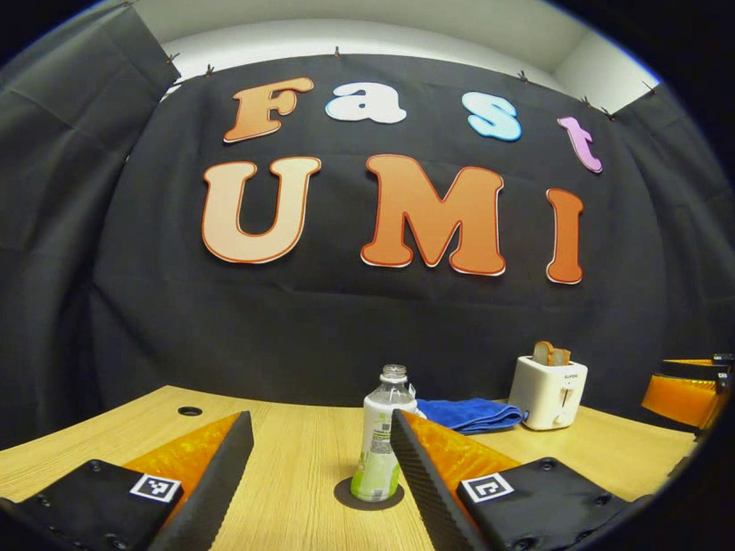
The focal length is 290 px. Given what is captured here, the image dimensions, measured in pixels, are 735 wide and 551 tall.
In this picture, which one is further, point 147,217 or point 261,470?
point 147,217

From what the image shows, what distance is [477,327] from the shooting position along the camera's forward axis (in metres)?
0.552

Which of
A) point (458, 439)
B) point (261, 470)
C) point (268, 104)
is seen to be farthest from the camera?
point (268, 104)

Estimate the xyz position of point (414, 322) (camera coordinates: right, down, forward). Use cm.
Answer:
(9.1, 10.0, 53.3)

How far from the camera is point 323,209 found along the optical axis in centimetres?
52.6

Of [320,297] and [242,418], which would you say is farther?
[320,297]

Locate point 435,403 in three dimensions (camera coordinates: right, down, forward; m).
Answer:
(0.144, 0.280, 0.500)

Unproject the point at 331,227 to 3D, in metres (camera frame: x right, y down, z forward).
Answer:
(-0.065, -0.102, 0.523)

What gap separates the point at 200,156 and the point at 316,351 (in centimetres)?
57.8

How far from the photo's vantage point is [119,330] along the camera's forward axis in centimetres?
44.3

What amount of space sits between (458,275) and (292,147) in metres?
0.462

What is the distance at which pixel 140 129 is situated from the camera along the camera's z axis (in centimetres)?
51.1

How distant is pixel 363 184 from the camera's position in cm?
53.7

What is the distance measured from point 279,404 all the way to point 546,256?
0.696 meters

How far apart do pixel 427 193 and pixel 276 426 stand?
1.823ft

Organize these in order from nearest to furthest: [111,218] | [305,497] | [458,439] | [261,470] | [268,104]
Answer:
1. [458,439]
2. [305,497]
3. [261,470]
4. [111,218]
5. [268,104]

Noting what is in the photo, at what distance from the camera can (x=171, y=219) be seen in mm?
501

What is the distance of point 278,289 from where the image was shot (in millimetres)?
504

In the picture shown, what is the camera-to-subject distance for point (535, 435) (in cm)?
36.3

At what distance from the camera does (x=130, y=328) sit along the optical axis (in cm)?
45.1

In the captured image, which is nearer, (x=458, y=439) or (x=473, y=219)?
(x=458, y=439)

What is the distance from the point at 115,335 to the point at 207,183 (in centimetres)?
45.1

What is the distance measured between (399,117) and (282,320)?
1.879ft
